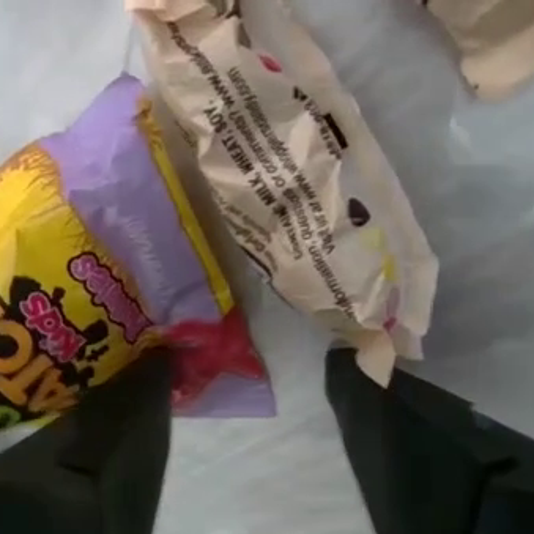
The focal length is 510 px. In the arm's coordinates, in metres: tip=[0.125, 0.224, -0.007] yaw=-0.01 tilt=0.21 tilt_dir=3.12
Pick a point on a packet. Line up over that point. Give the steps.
Packet: pixel (307, 194)
Going straight down, the gripper lands at: (256, 376)
Offset right in the image ≈ 0.009 m
Offset up in the image ≈ 0.042 m
Image right, in the arm's axes = (cos(yaw), sin(yaw)) = (cos(-0.01), sin(-0.01)) = (1.000, -0.010)
Image up, in the arm's axes = (-sin(yaw), cos(yaw)) = (0.010, 1.000)
Move = offset right × image right + offset up × image up = 0.009 × (1.000, -0.010) + 0.042 × (0.010, 1.000) = (0.009, 0.042) m
Goal = tip + move = (0.125, 0.224) + (0.009, 0.042) = (0.134, 0.266) m
Distance to move = √(0.009² + 0.042²) = 0.043 m
Lined up to begin with (within 0.02 m)? 0.043 ≥ 0.02, so no
